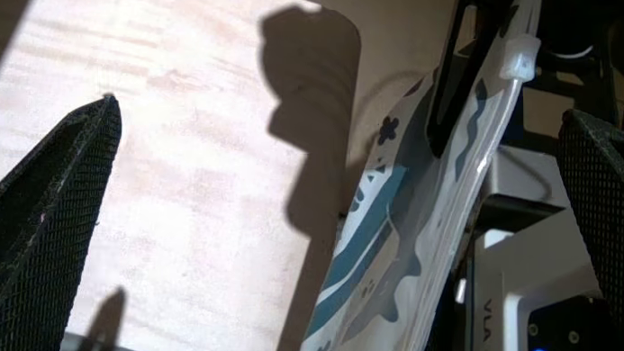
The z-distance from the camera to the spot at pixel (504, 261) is 47.8 cm.
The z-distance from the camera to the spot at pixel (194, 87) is 34.0 cm.
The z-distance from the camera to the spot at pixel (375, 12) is 139.6 cm.
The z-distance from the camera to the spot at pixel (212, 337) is 29.3 cm.
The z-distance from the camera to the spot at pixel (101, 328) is 28.0 cm.
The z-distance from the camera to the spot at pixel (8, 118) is 30.3 cm.
